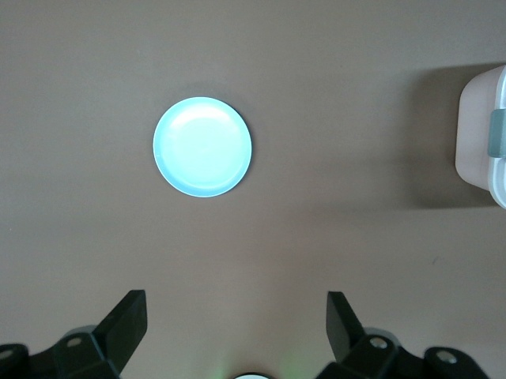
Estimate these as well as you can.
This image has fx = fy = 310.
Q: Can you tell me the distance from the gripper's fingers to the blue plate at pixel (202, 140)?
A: about 45.0cm
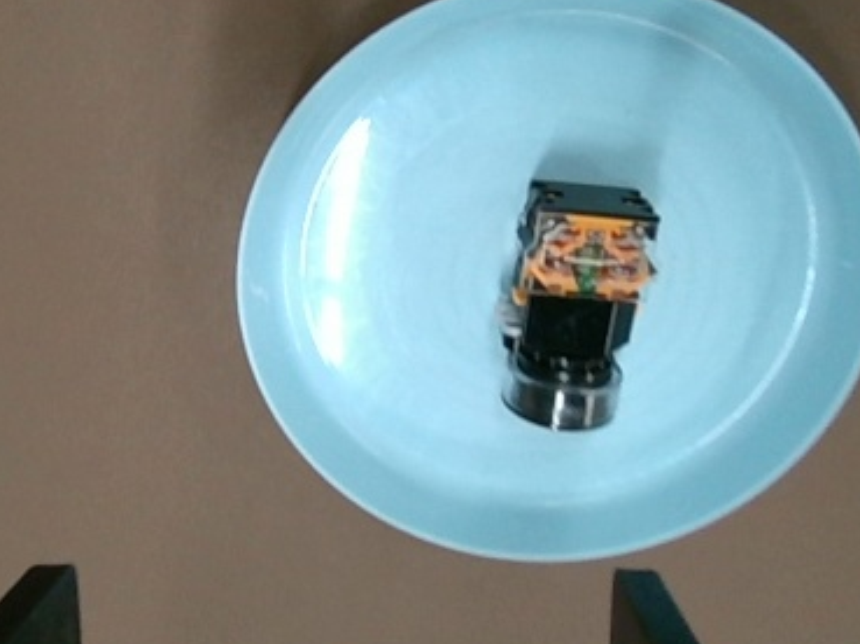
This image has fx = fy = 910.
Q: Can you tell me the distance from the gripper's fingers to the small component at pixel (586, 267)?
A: about 11.7cm
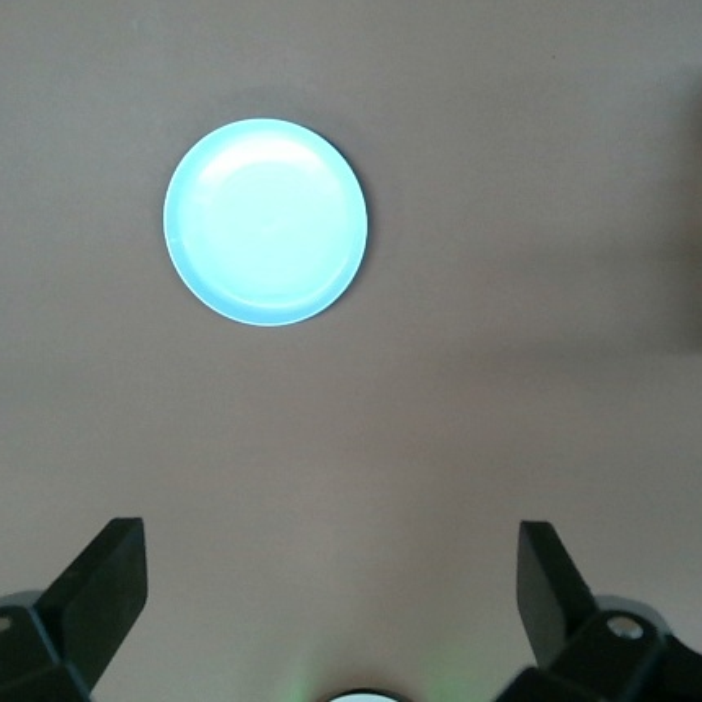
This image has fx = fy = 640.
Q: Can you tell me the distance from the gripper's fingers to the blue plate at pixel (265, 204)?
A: about 44.9cm
